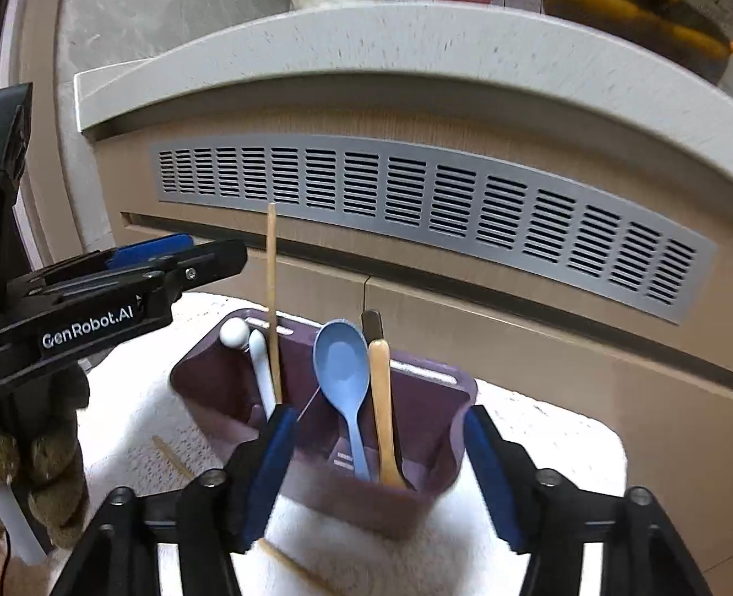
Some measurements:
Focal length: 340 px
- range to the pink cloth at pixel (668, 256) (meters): pink cloth not found
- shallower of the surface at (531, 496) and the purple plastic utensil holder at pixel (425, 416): surface at (531, 496)
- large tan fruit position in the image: not in this picture
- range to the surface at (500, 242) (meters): 0.253
